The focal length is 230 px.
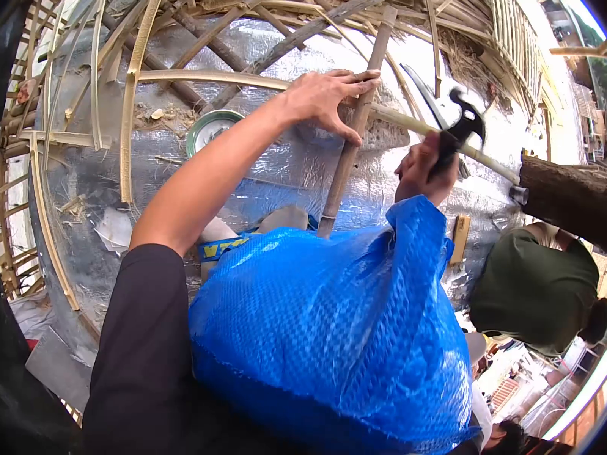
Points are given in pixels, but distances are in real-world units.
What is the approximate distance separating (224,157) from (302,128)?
0.712 ft

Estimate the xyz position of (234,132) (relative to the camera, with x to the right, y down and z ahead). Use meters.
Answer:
(-0.085, -0.117, 0.261)

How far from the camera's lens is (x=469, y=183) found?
23.40 inches

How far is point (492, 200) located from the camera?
25.06 inches

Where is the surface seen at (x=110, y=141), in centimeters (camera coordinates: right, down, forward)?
(-36.8, -16.4, 30.7)

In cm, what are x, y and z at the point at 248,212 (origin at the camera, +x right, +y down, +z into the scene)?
(-11.2, -3.0, 46.3)

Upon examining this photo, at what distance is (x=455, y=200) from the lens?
58.9 centimetres

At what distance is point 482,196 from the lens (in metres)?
0.62

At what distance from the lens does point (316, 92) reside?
12.04 inches

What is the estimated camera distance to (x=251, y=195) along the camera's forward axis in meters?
0.45

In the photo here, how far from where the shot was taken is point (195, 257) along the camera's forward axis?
451 mm

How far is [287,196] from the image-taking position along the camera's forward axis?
474 millimetres

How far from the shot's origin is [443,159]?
22.6cm
